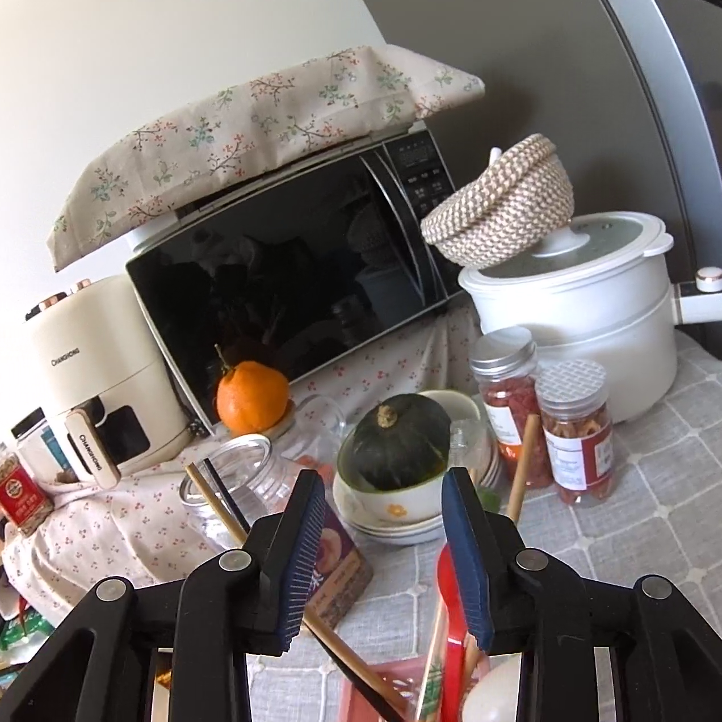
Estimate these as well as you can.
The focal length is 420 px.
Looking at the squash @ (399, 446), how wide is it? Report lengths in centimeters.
9.8 cm
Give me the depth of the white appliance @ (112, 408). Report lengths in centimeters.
50.8 cm
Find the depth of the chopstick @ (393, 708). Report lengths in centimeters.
16.3 cm
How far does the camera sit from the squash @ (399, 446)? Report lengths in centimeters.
36.4 cm
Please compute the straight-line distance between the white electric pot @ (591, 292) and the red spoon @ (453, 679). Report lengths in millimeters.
308 mm
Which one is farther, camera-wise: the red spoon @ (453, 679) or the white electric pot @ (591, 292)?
the white electric pot
